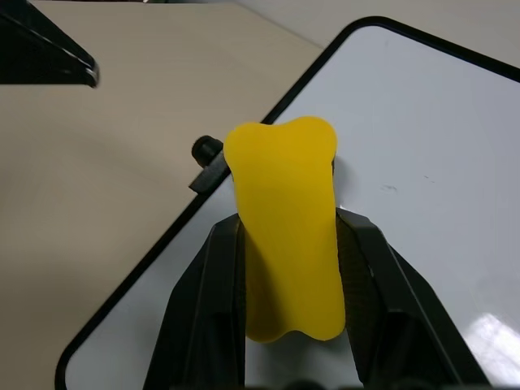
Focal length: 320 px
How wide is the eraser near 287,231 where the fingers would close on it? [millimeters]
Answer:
~26 mm
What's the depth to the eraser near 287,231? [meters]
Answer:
~0.091 m
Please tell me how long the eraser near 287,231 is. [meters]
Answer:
~0.062 m
